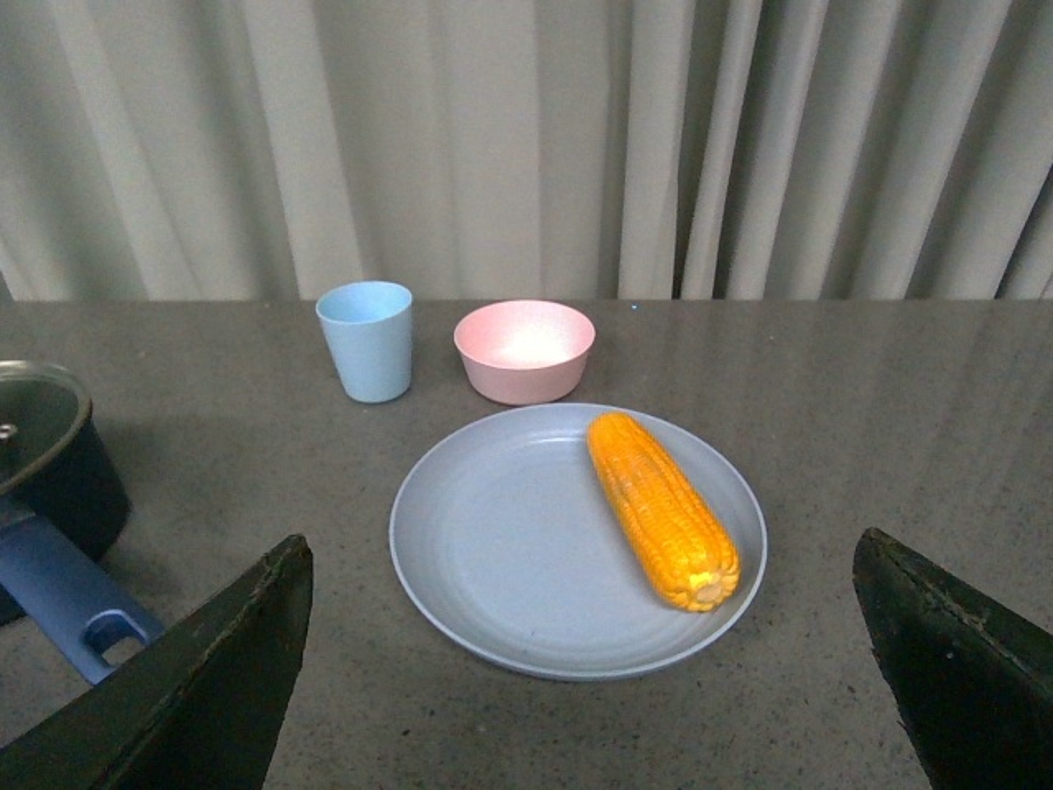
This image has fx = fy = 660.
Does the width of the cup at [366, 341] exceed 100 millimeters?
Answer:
No
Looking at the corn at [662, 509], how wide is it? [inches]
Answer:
2.0 inches
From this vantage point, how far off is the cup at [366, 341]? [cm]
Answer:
50.5 centimeters
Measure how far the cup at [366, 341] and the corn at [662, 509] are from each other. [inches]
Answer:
10.4 inches
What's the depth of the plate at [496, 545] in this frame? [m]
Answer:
0.407 meters
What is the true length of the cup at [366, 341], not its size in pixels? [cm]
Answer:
10.2 centimeters
